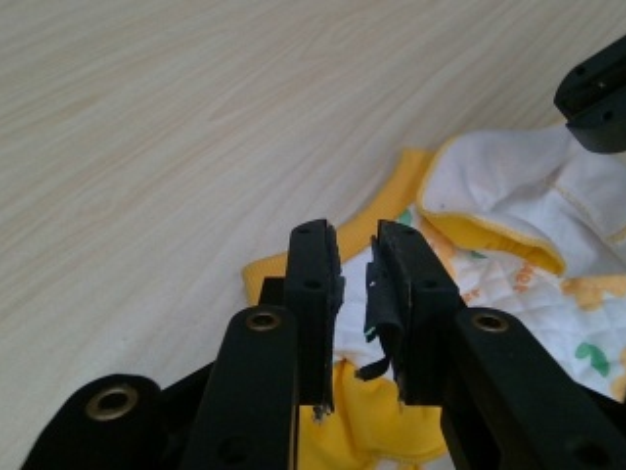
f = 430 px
Along the camera's viewing axis, the yellow-edged cloth at 529,245 is 0.183 meters out.
Looking through the camera, the point at 384,173 is about 0.229 meters away.
The camera sees the point at 317,126 at a depth of 0.242 meters.
Subtracting the depth of the point at 73,288 from that of the point at 157,38 gives 0.079 meters.
The depth of the point at 198,187 is 0.217 meters.
Comparing the point at 32,171 with the point at 315,359, the nearer to the camera is the point at 315,359.
